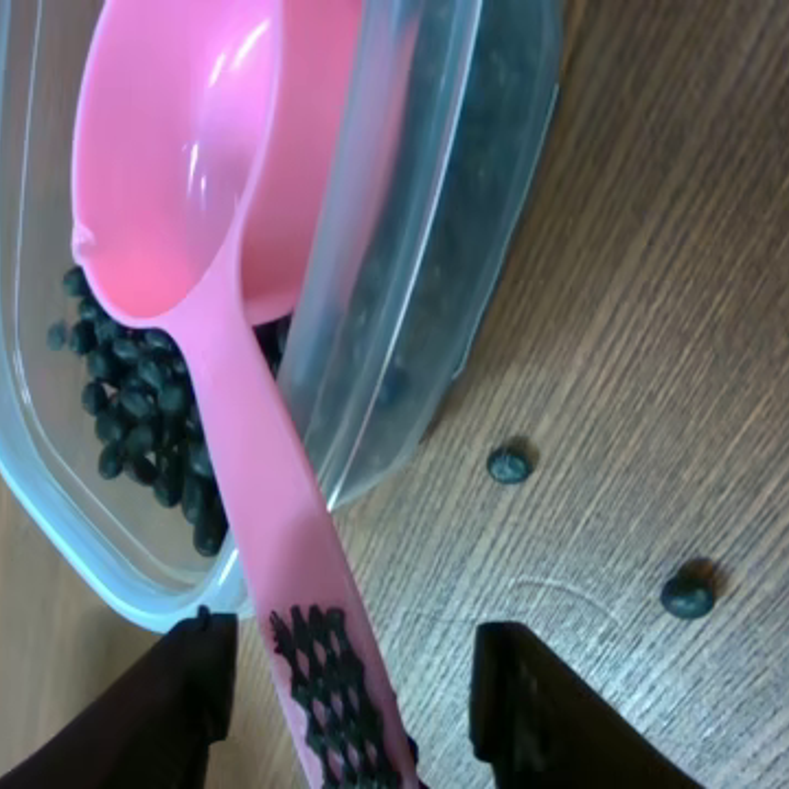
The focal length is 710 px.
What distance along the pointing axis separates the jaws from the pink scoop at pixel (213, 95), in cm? About 9.2 centimetres.
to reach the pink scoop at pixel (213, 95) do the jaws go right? No.
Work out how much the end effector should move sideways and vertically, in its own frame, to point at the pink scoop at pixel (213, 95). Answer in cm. Left 3.1 centimetres, then up 6.6 centimetres.
